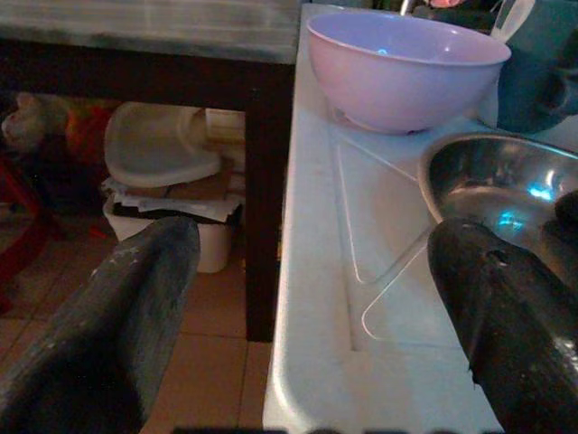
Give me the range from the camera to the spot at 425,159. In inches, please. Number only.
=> 7.6
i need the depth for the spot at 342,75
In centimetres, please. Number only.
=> 24.3
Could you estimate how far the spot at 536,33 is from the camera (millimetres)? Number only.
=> 248
